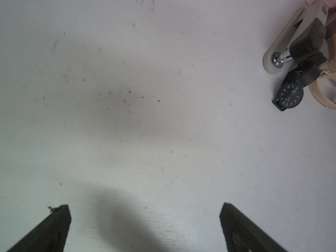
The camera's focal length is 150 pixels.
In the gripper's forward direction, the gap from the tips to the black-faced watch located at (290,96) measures 19 centimeters.
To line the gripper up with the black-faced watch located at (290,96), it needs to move 24 centimeters to the right.
